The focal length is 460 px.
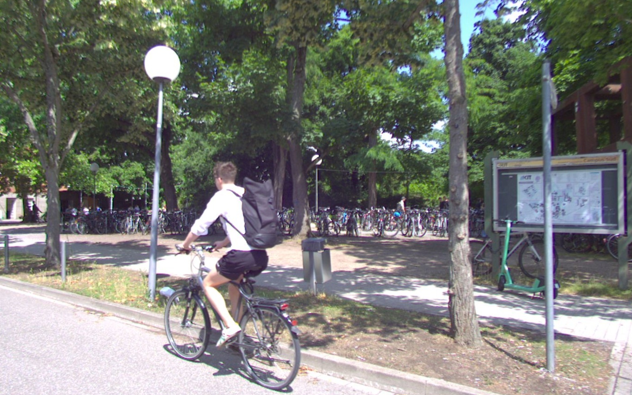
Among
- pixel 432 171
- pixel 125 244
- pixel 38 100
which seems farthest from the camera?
pixel 432 171

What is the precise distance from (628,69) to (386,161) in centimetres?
1814

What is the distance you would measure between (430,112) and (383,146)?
1694 cm

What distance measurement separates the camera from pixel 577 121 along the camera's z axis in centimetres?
1446

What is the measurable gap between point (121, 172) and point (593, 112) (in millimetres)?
37175

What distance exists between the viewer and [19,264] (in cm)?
1080

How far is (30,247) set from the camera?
16331 millimetres

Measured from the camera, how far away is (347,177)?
42138mm

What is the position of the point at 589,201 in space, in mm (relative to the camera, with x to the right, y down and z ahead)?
(4295, 58, 7966)

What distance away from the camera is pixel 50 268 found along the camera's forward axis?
32.5 ft

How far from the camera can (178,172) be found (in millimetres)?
35937

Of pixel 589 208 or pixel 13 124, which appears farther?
pixel 13 124

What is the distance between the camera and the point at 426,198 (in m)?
41.4

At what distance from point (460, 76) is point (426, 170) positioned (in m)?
28.8

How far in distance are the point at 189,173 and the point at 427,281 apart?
97.6 ft

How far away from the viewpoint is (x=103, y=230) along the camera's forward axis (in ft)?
67.6

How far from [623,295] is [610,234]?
35.0 inches

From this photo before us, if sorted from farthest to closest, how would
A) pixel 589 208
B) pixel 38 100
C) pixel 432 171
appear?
pixel 432 171
pixel 38 100
pixel 589 208

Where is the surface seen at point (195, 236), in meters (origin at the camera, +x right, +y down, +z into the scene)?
(-5.82, 1.80, 21.86)

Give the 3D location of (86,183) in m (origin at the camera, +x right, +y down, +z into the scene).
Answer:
(-17.78, -1.06, 34.07)

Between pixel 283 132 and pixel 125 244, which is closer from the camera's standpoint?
pixel 283 132

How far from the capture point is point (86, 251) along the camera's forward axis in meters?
14.5
